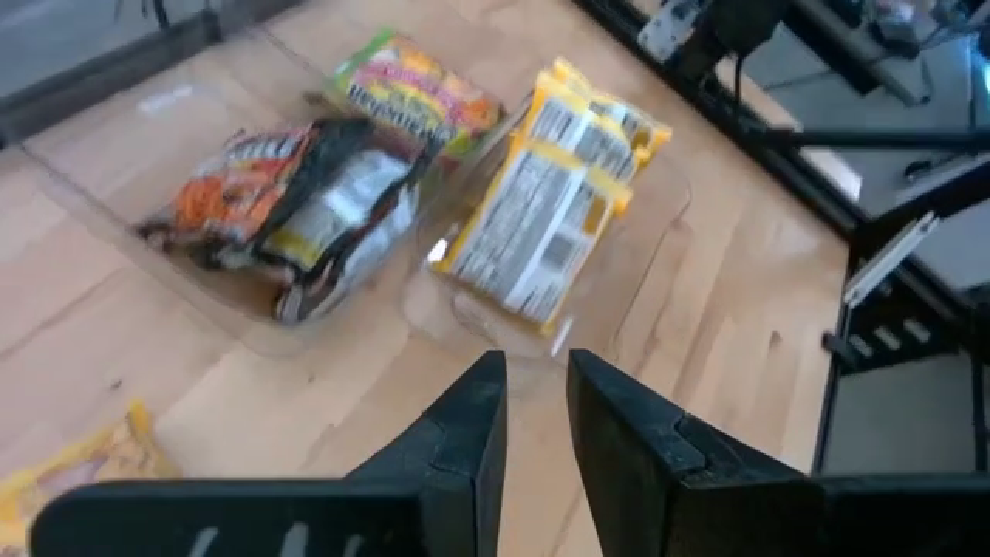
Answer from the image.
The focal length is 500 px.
Query: How far is the yellow packet at x=517, y=254 from where the fingertips are? Give it in inches.
Result: 12.4
